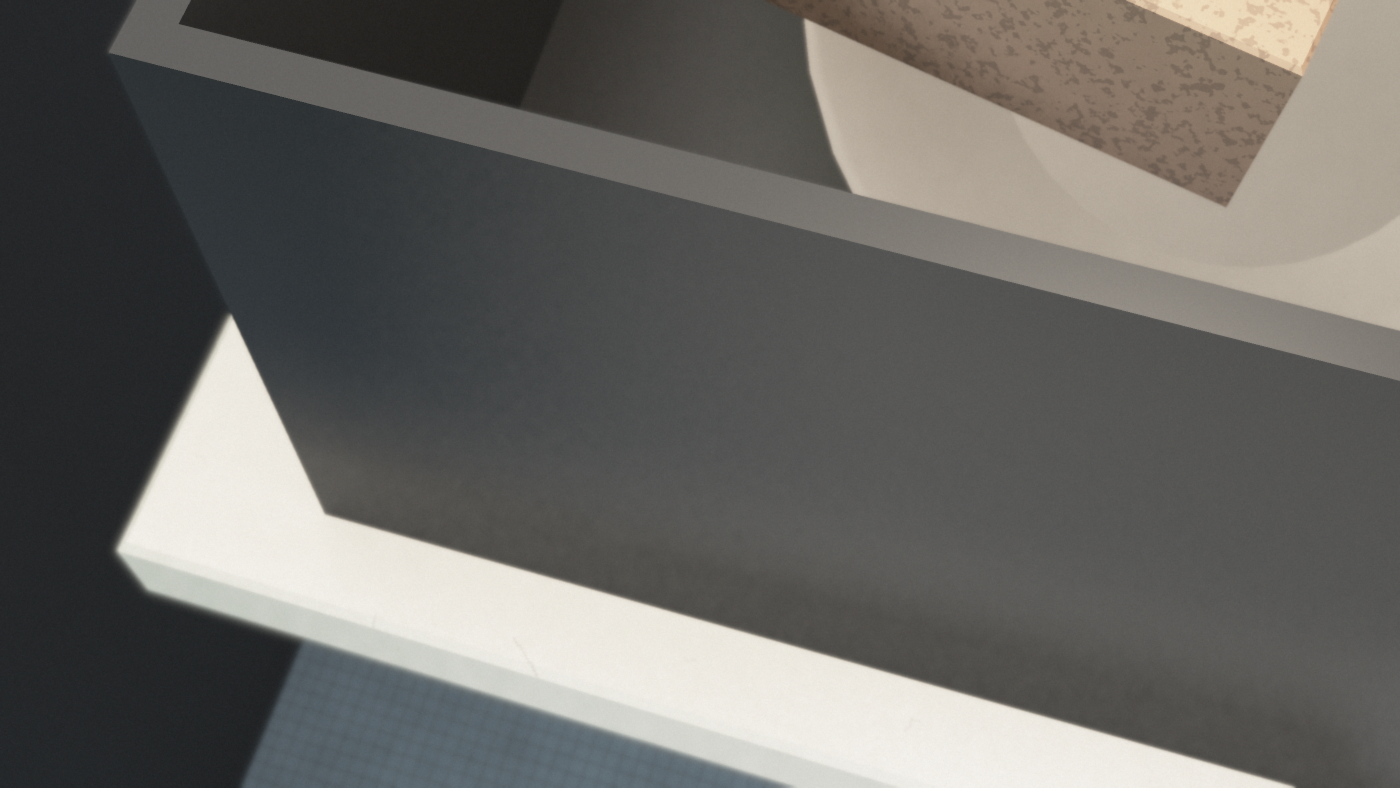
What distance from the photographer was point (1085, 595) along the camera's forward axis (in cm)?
31.5

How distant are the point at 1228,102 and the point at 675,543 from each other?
13.7 centimetres

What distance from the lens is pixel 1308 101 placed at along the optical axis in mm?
379

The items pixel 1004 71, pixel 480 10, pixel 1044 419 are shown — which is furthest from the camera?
pixel 480 10

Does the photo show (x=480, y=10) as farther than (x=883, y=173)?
Yes

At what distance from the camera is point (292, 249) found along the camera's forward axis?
283 millimetres

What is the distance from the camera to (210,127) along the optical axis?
0.838 feet

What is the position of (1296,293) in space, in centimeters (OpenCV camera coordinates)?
(12.7, -2.1, 37.5)

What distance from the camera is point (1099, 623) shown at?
0.325 meters

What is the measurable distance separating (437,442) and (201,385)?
9.8 cm

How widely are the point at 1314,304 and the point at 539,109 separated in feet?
0.628

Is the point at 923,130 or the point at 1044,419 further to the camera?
the point at 923,130

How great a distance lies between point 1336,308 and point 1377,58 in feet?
0.183

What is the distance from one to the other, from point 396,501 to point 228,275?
90 millimetres

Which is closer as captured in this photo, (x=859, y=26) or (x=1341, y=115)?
(x=859, y=26)

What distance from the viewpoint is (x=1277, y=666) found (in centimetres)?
31.9

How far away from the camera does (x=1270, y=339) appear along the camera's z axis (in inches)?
8.96

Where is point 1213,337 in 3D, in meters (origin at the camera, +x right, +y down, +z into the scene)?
(0.067, -0.007, 0.229)

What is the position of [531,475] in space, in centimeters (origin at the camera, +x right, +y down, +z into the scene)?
(-3.3, 1.6, 34.0)

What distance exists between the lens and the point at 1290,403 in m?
0.238

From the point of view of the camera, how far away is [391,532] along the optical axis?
0.395 m

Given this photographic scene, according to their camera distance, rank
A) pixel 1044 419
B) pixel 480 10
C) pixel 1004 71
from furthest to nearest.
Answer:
1. pixel 480 10
2. pixel 1004 71
3. pixel 1044 419

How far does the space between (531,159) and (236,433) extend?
0.631 feet
